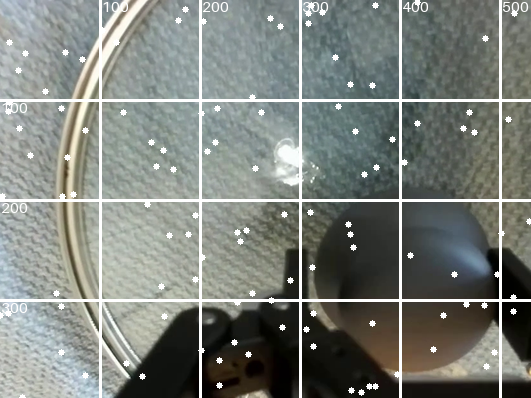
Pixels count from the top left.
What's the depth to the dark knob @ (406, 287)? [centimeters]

14.1 centimetres

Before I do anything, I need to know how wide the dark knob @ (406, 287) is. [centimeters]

5.6 centimetres

